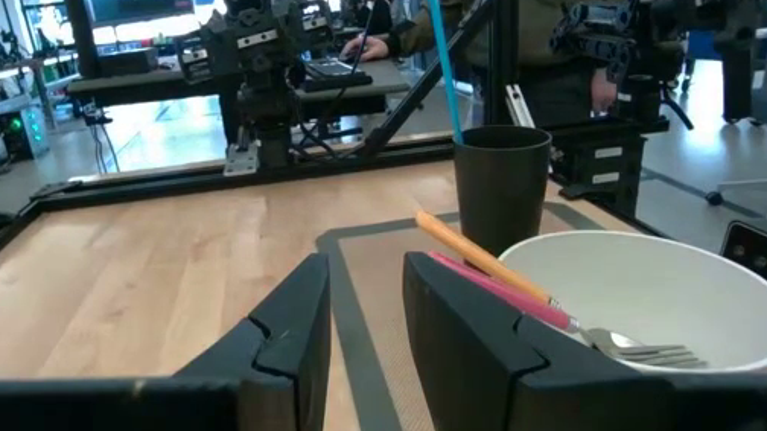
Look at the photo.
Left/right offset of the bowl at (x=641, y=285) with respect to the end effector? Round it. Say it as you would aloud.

Twenty-two centimetres right.

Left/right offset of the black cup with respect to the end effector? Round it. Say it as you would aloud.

Thirteen centimetres right.

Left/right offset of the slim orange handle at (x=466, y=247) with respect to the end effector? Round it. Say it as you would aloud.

Eight centimetres right.

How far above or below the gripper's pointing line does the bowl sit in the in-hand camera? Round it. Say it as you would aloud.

Thirteen centimetres down.

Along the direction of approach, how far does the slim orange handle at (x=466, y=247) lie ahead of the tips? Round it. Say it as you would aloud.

Eighteen centimetres.

